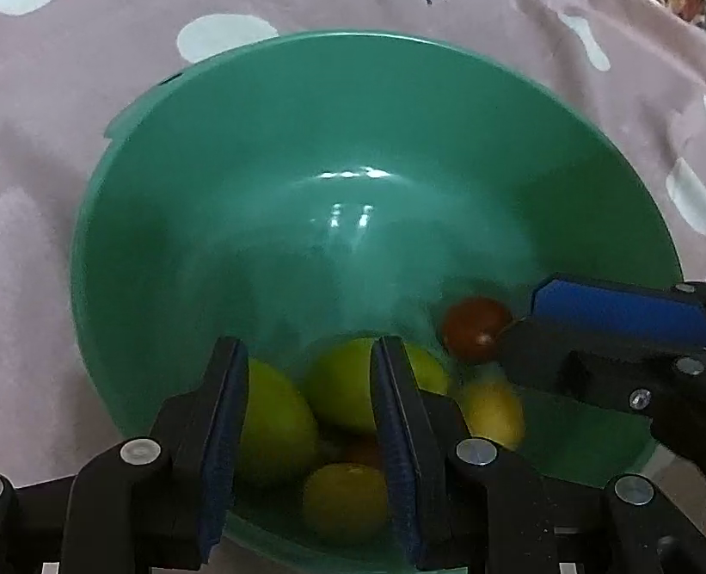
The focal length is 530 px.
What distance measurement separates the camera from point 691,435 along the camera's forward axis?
3.54 inches

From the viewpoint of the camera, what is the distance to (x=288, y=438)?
16.5 centimetres

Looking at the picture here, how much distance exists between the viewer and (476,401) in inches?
6.94

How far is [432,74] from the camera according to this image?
0.718ft

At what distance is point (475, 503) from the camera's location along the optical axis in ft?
0.249

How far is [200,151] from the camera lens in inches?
7.88

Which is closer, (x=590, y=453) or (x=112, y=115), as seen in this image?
(x=590, y=453)

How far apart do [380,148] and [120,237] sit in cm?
13.2

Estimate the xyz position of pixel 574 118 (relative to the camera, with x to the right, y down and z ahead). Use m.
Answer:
(0.094, -0.067, 0.199)

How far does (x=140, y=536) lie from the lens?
0.067 m

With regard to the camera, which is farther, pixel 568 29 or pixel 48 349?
pixel 568 29

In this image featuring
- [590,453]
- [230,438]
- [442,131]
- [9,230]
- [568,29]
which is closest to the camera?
[230,438]

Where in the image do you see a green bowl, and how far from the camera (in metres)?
(231, 161), 0.216 metres

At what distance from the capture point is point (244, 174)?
22.5 centimetres

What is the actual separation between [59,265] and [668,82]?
0.524 metres

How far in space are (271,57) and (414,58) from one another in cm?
6.3

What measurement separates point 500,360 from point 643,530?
2.70 inches

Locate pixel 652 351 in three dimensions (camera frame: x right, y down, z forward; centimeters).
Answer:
(6.9, 1.7, 10.8)
